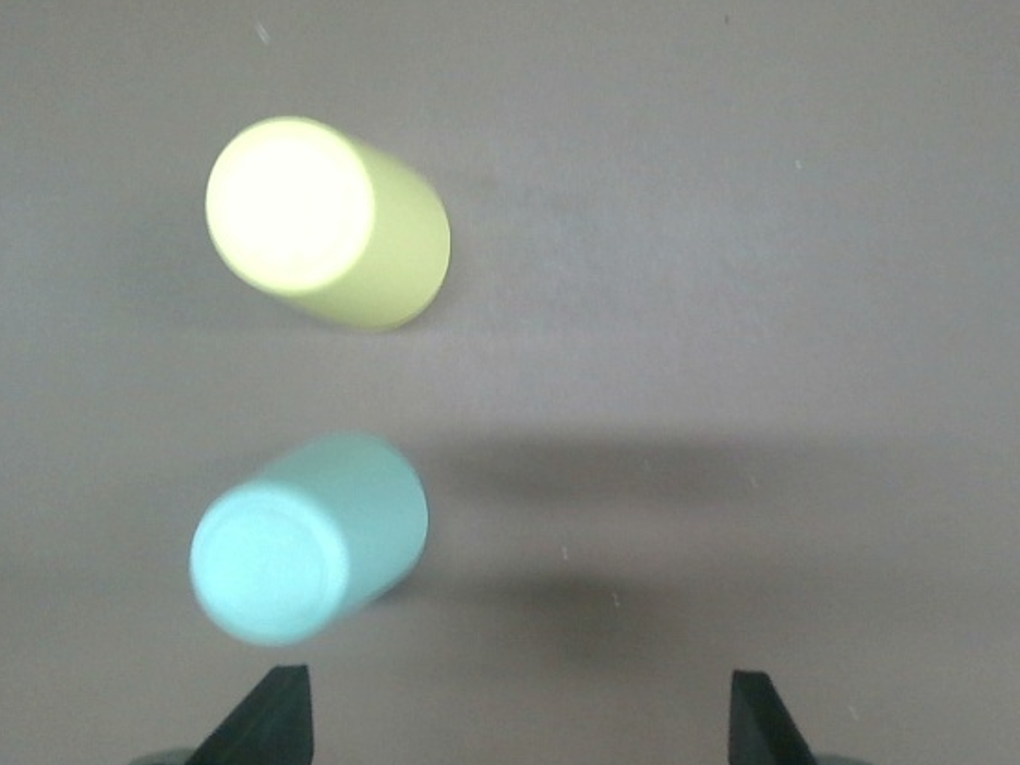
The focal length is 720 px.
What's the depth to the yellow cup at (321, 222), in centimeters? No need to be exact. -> 23
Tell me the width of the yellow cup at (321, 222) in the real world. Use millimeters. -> 61
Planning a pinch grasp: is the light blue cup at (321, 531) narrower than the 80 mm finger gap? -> yes
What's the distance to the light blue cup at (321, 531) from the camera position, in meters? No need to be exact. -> 0.24
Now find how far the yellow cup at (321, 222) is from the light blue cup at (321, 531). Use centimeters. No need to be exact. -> 10
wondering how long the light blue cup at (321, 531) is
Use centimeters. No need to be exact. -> 10
